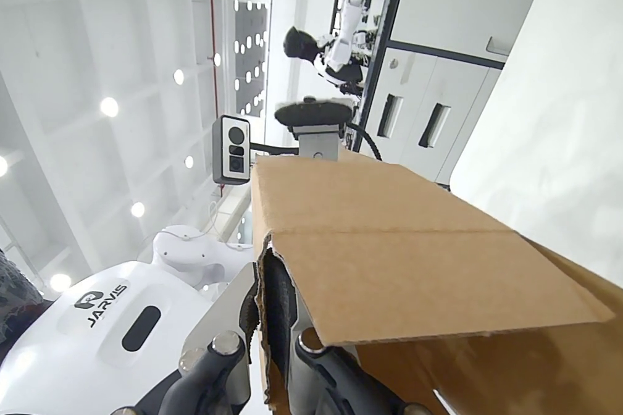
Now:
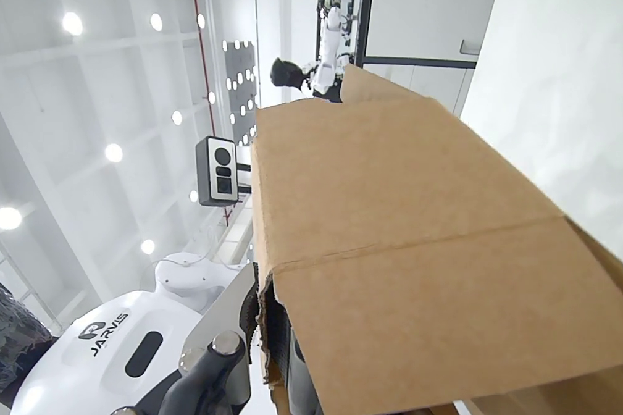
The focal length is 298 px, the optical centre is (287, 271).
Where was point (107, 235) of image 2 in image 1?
[96, 193]
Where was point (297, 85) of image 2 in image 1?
[310, 58]
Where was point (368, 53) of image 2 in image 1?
[392, 36]
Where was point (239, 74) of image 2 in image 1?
[248, 37]
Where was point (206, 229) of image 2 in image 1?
[199, 197]
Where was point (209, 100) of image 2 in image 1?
[214, 62]
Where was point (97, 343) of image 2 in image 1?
[95, 314]
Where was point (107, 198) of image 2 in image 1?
[99, 154]
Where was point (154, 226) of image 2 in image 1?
[145, 189]
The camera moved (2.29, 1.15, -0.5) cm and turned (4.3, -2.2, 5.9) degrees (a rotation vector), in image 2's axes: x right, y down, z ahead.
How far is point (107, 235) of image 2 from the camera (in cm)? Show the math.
Match in image 1: (96, 193)
Lens distortion: small
Corrected for the turn = (96, 193) rotated by (-4.3, 2.2, -5.9) degrees = (109, 237)
Shift in x = 109 - 107 = 2 px, too small to triangulate
Depth by eye ≈ 432.3 cm
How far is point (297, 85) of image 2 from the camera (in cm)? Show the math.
Match in image 1: (310, 58)
Lens distortion: too large to triangulate
Depth by eye ≈ 213.5 cm
